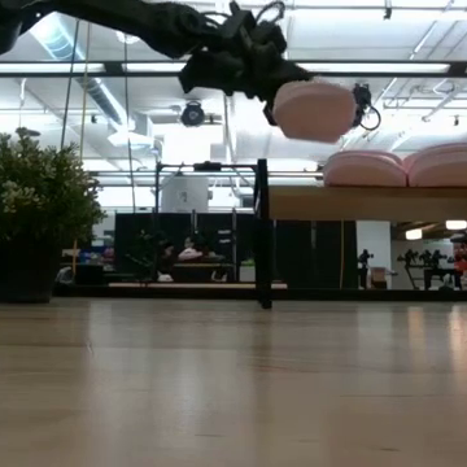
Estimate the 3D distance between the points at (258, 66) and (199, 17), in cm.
13.4
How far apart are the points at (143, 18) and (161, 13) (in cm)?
2.7
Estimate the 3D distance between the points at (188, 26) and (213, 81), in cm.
8.2
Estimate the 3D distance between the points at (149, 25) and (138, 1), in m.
0.033
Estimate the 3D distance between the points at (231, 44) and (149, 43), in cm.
16.7
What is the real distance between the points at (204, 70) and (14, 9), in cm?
25.9
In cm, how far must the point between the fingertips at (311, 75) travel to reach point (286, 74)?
3.5
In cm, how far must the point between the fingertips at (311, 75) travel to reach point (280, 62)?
4.8
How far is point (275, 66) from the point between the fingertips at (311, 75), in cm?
5.3
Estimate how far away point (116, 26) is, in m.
0.596
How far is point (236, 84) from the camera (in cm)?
61.7
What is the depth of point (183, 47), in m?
0.639
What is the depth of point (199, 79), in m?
0.655
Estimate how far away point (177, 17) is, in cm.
60.5
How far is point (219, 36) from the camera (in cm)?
53.6
